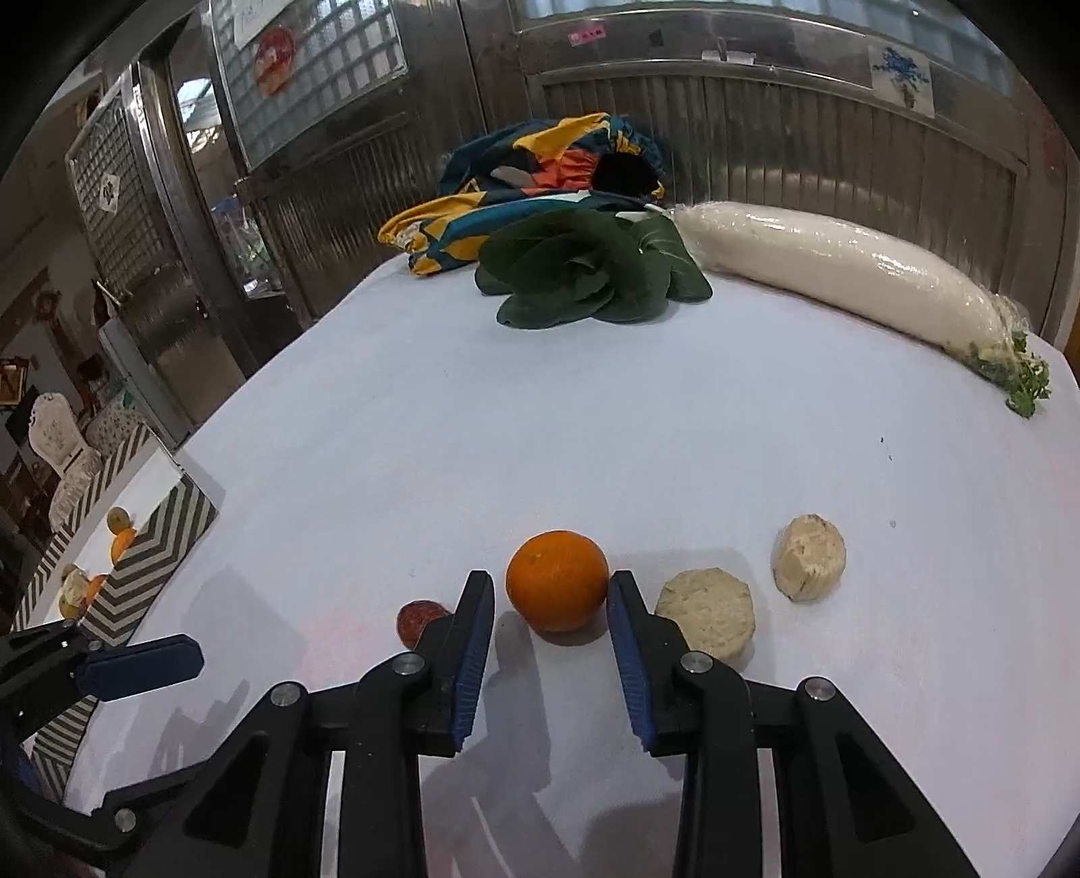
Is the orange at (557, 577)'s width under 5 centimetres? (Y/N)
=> Y.
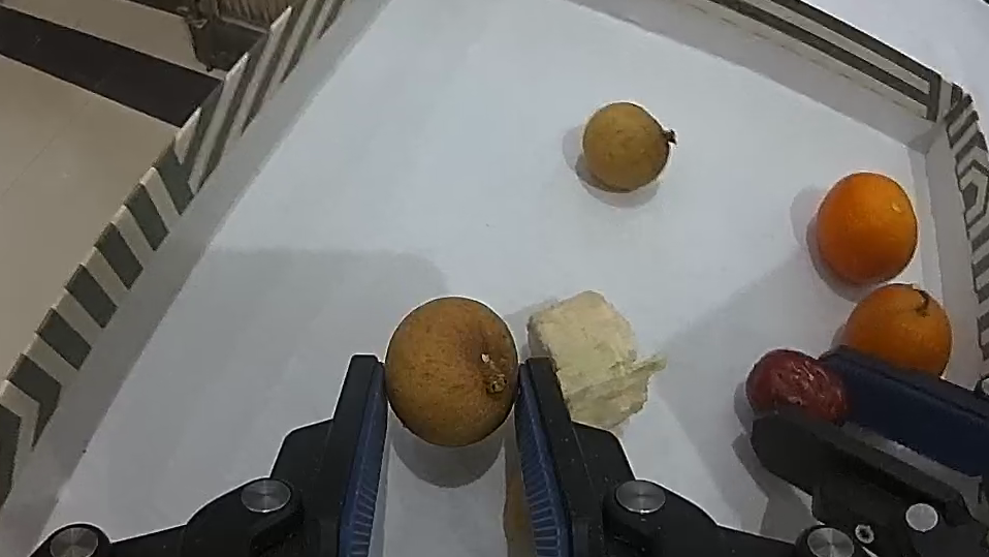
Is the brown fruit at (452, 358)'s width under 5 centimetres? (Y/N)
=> Y.
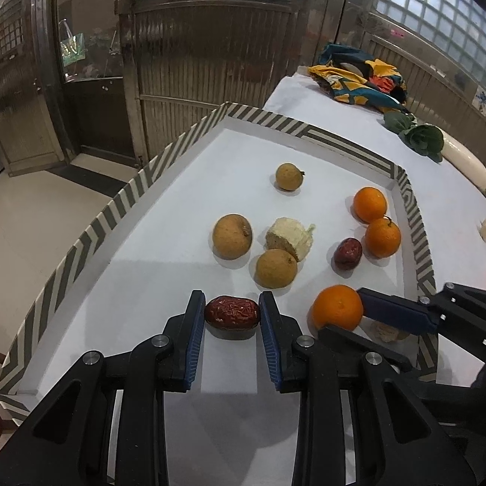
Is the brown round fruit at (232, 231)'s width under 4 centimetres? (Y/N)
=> Y.
